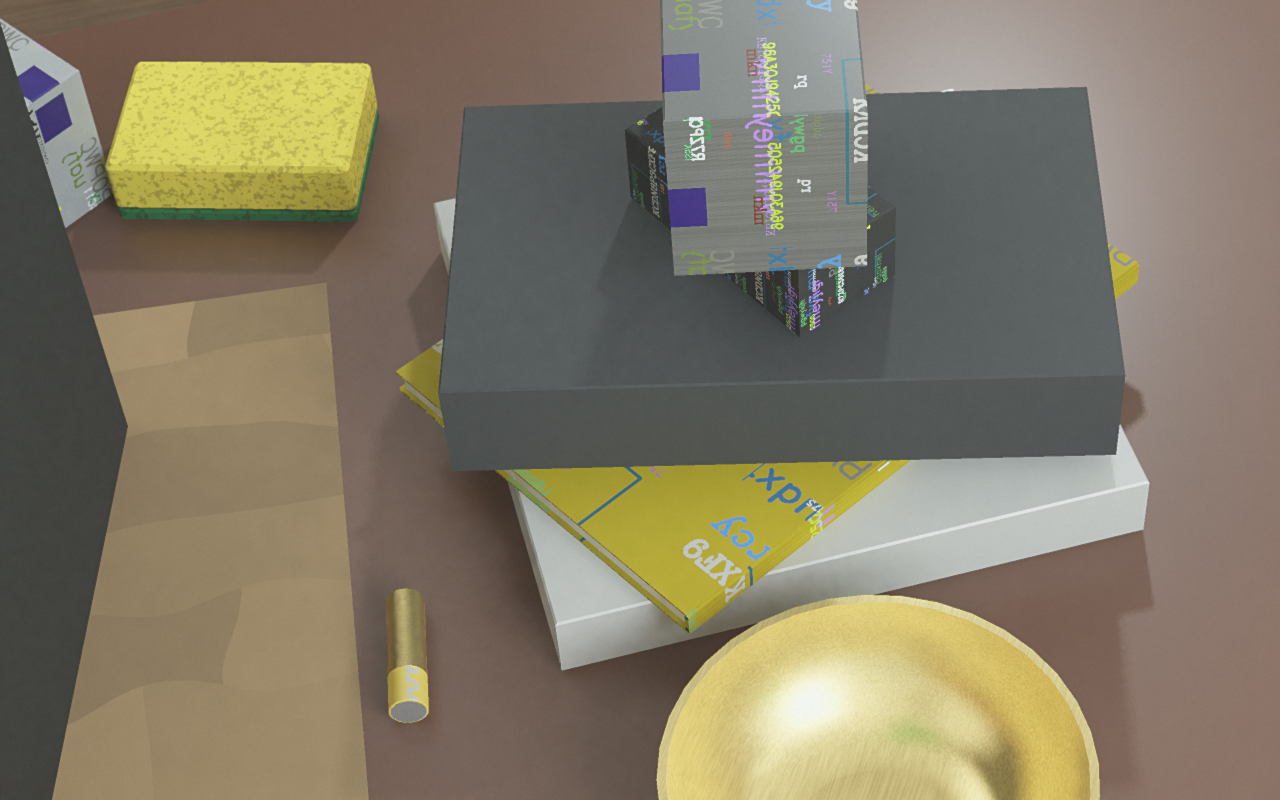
the sponge at pixel x=244, y=141 longest dimension (centimeters)	11
distance from camera to the box at pixel x=722, y=371 (centimeters)	95
nearest to cam (the sponge at pixel x=244, y=141|the battery at pixel x=406, y=656)	battery
